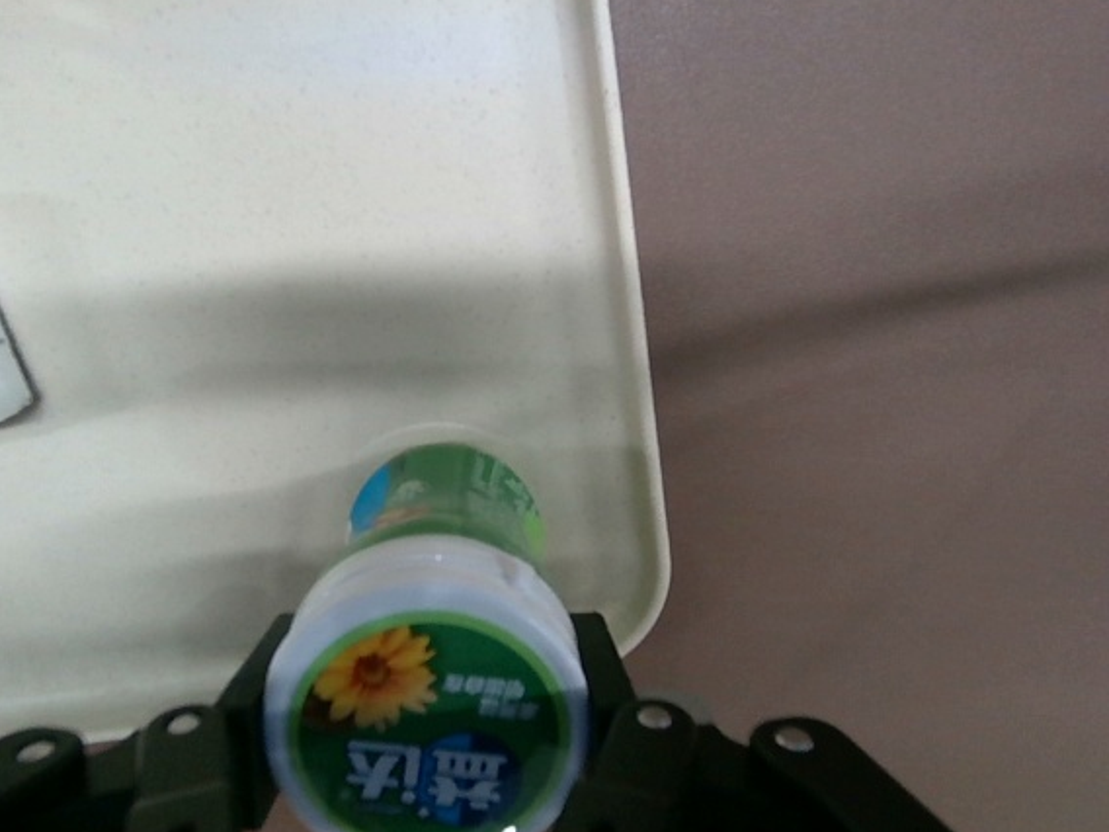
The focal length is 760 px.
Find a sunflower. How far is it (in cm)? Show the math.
Position in the image: (377, 676)
Edges: (330, 704), (429, 659)
Size in the image = √((429 - 330)² + (704 - 659)²) = 109 px
True size ≈ 1.7 cm
Depth = focal length × true size / size in the image = 760 × 1.7 / 109 = 11.9 cm
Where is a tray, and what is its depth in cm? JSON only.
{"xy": [282, 176], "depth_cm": 17.6}
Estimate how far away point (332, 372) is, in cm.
19.1
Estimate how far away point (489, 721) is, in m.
0.119
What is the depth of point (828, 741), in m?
0.097
